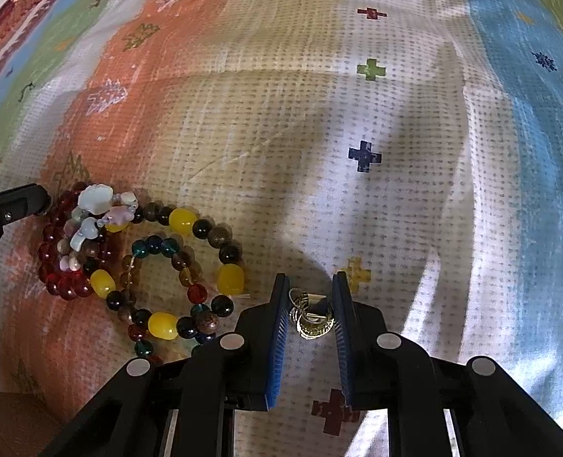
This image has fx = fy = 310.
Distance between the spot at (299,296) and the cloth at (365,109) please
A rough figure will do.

10 centimetres or so.

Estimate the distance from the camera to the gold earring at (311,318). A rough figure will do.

Maybe 12 centimetres.

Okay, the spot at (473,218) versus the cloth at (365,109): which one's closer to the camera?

The nearer one is the spot at (473,218).

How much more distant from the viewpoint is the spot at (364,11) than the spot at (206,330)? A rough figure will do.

Depth difference is 5 centimetres.

